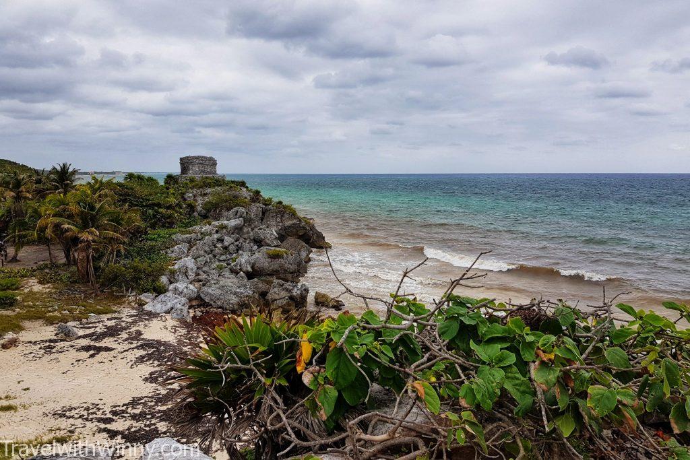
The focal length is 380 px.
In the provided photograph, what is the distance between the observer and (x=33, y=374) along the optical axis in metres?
8.35

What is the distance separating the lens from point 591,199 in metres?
64.2

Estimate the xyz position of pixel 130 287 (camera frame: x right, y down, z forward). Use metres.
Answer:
(-7.83, 2.11, 13.78)

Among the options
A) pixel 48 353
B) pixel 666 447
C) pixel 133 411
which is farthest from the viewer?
pixel 48 353

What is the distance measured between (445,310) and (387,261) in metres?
20.7

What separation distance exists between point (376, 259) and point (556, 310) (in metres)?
21.2

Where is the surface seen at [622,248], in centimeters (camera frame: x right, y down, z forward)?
(1854, 126, 2527)

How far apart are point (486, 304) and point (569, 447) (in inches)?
32.6

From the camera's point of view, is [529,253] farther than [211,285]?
Yes

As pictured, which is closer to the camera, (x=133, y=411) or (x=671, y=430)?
(x=671, y=430)

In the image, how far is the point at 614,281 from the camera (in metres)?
18.3

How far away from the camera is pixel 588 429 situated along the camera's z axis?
1.89 m

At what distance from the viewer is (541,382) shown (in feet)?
5.99

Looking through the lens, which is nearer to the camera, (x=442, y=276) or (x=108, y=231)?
(x=108, y=231)

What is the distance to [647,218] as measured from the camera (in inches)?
1559

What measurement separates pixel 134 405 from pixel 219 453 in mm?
2348

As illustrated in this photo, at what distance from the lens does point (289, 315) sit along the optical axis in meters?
3.80

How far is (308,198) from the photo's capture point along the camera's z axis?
74062 mm

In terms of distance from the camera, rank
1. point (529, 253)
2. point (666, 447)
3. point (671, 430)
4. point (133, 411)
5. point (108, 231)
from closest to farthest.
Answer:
point (666, 447) → point (671, 430) → point (133, 411) → point (108, 231) → point (529, 253)

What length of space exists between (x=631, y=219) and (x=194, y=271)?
43.1m

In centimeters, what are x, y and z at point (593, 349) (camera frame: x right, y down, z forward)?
(145, 69, 219)

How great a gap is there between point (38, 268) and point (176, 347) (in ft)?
34.1

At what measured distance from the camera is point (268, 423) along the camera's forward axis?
2240 mm
